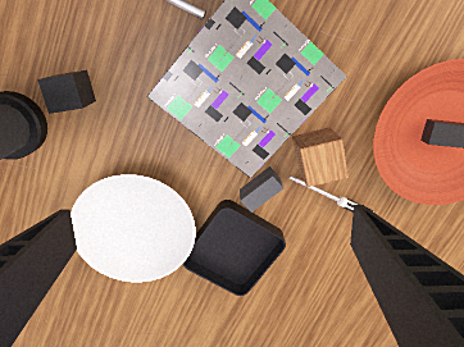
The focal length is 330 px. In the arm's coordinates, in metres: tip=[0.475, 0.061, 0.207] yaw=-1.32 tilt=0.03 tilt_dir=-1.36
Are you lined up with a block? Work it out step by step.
Block: at (260, 188)
Spot straight below the gripper: (223, 88)
Error right in the picture: about 0.046 m
Error up in the picture: about -0.143 m
Picture right, in the arm's axes = (cos(yaw), sin(yaw)) = (cos(-1.32), sin(-1.32)) = (0.248, -0.969)
Picture up, in the arm's axes = (-sin(yaw), cos(yaw)) = (0.969, 0.248)
Move = error right * picture right + error up * picture up = 0.046 * (0.248, -0.969) + (-0.143) * (0.969, 0.248) = (-0.127, -0.080) m
New position = tip + move = (0.475, 0.061) + (-0.127, -0.080) = (0.348, -0.019) m
Length of the move = sqrt((-0.127)^2 + (-0.080)^2) = 0.150 m
Lined up (within 0.02 m)? 0.150 >= 0.02, so no
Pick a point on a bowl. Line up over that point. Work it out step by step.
Bowl: at (132, 228)
Spot straight below the gripper: (223, 88)
Error right in the picture: about -0.144 m
Error up in the picture: about -0.217 m
Picture right, in the arm's axes = (cos(yaw), sin(yaw)) = (cos(-1.32), sin(-1.32)) = (0.248, -0.969)
Picture up, in the arm's axes = (-sin(yaw), cos(yaw)) = (0.969, 0.248)
Move = error right * picture right + error up * picture up = -0.144 * (0.248, -0.969) + (-0.217) * (0.969, 0.248) = (-0.246, 0.086) m
New position = tip + move = (0.475, 0.061) + (-0.246, 0.086) = (0.229, 0.147) m
Length of the move = sqrt((-0.246)^2 + 0.086^2) = 0.261 m
Lined up before the move (within 0.02 m)? 0.261 >= 0.02, so no
